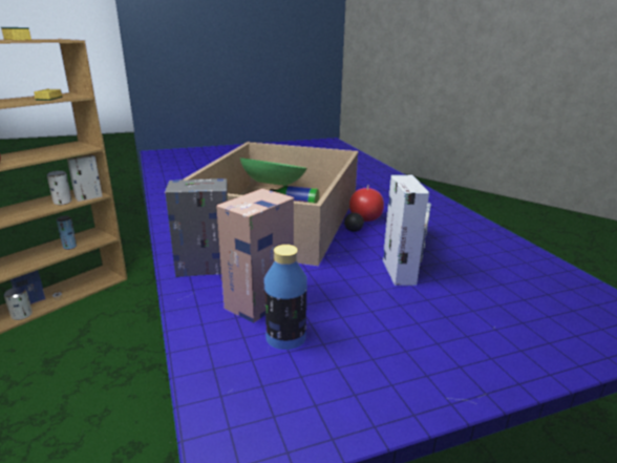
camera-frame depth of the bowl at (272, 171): 1.026 m
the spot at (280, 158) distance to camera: 1.204 m
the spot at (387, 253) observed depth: 0.834 m
